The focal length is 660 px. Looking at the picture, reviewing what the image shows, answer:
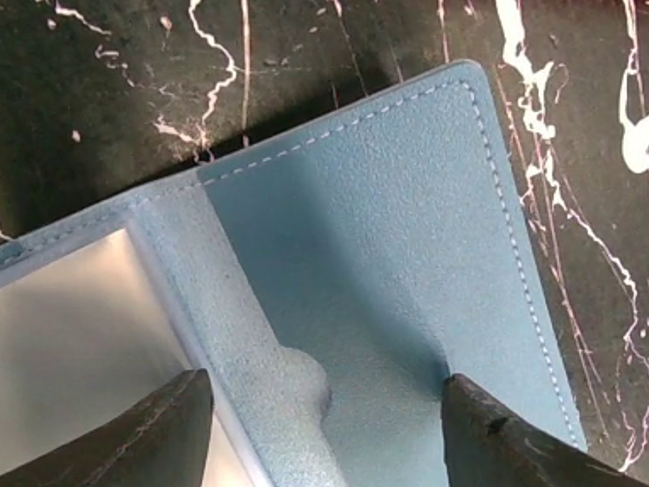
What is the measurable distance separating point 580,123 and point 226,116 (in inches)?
3.73

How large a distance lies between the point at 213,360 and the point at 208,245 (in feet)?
0.09

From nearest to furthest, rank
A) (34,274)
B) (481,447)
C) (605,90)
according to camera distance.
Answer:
(481,447) → (34,274) → (605,90)

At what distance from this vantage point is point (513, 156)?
6.85 inches

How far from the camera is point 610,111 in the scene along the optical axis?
182mm

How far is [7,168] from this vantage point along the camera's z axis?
0.446 feet

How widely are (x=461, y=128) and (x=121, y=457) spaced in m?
0.10

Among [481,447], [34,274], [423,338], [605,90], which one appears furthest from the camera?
[605,90]

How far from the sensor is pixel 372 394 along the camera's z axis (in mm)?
160

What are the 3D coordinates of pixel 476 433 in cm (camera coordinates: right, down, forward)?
(2.6, 3.2, 11.0)

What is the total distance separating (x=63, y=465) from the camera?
0.09 meters

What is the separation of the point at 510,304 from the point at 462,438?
0.161 feet

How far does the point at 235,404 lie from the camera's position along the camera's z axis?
0.15m

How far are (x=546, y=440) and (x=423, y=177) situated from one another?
0.07 metres

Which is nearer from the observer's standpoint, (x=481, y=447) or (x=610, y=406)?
(x=481, y=447)

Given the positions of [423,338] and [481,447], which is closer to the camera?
[481,447]

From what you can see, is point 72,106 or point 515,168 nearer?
point 72,106

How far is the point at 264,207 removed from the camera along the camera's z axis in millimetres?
146

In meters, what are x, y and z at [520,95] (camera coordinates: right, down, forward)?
(0.050, -0.037, 0.172)

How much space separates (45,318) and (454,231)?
0.09 meters

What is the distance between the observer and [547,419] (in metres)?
0.17

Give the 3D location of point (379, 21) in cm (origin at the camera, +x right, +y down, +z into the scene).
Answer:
(1.3, -5.1, 15.7)

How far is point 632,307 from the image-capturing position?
0.20 meters
